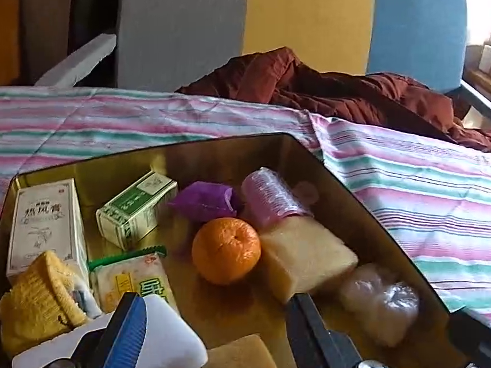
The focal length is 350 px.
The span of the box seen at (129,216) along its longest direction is three inches.
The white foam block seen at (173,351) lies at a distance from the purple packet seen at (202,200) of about six inches.
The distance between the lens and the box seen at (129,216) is eleven inches.
